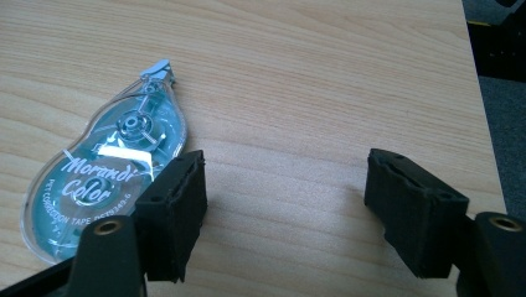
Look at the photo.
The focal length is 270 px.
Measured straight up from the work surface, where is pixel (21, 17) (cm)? Roughly 0.0 centimetres.
